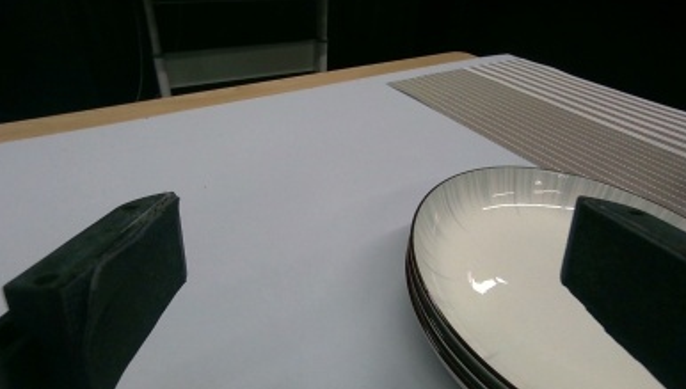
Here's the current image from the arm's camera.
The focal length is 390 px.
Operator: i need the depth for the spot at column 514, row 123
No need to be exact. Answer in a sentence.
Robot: It's about 44 cm away.
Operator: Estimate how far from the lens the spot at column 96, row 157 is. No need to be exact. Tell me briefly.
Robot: Approximately 34 cm.
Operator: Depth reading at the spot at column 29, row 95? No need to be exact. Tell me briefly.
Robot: Close to 139 cm.
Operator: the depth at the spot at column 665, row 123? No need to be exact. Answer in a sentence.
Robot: I'd say 46 cm.
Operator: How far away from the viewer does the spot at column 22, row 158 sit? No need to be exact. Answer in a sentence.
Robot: It's about 33 cm away.
